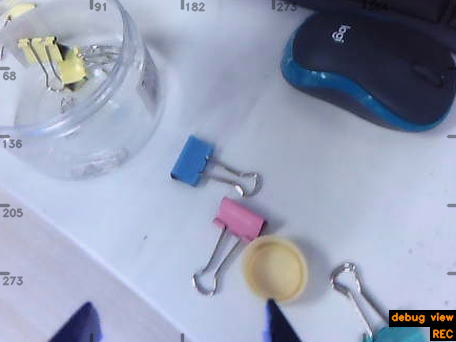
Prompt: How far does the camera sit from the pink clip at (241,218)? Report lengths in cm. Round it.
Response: about 25 centimetres

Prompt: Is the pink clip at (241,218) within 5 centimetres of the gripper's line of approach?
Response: no

